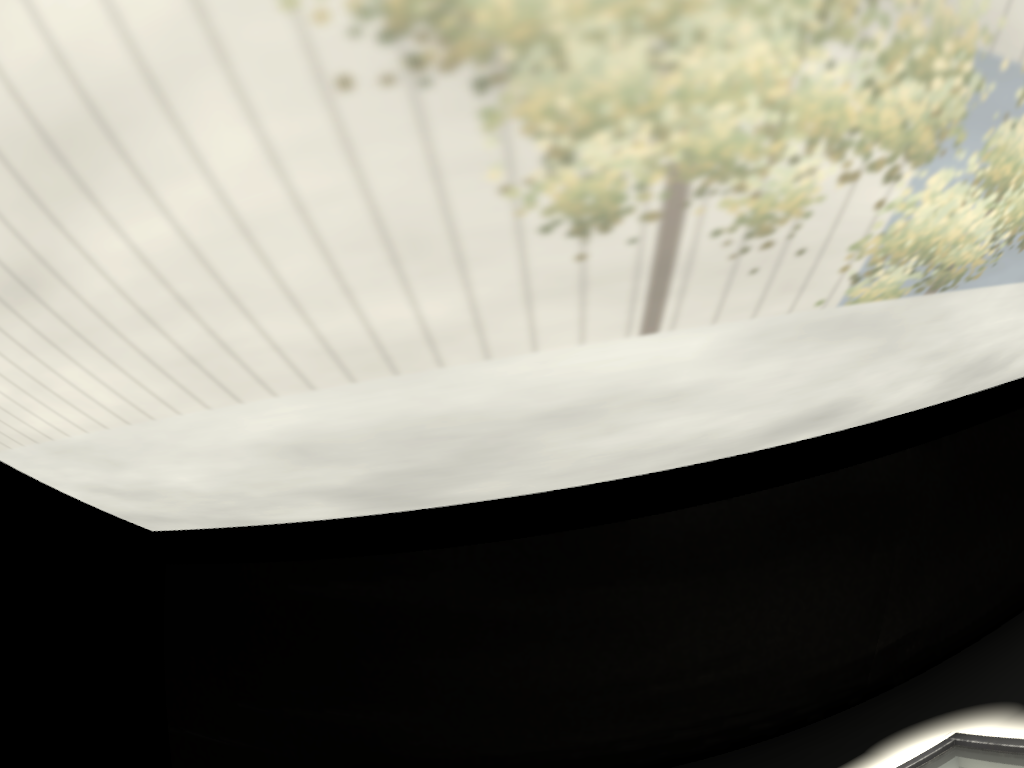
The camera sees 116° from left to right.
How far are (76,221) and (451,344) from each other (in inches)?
40.27

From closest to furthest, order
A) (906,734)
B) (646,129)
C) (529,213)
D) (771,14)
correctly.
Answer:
(771,14), (646,129), (529,213), (906,734)

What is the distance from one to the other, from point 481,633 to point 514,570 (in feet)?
1.222

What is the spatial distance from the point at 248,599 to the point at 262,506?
62.0 cm

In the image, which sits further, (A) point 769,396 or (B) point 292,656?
(B) point 292,656

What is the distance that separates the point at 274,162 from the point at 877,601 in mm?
3220

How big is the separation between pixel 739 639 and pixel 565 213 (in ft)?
7.437

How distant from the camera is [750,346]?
1.616 m

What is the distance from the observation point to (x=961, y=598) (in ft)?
6.499

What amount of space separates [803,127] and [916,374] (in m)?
2.078

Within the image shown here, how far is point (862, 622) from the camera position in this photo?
81.55 inches

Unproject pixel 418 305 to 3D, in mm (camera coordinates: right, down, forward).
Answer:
(-231, -194, 1225)

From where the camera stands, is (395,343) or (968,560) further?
(968,560)

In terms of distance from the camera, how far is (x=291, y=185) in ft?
2.777

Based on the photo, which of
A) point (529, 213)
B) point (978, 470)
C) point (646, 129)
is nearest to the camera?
point (646, 129)

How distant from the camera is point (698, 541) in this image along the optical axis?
2438mm

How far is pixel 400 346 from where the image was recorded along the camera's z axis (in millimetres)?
1368

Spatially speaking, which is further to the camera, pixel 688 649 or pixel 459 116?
pixel 688 649

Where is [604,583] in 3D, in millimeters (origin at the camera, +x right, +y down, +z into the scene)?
(469, 1012, 2399)

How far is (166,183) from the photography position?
76.3cm

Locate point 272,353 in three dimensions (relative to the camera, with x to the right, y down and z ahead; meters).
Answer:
(-0.670, -0.085, 1.306)

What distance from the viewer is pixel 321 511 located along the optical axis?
2.647 metres

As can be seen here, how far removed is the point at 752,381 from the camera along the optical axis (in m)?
1.867
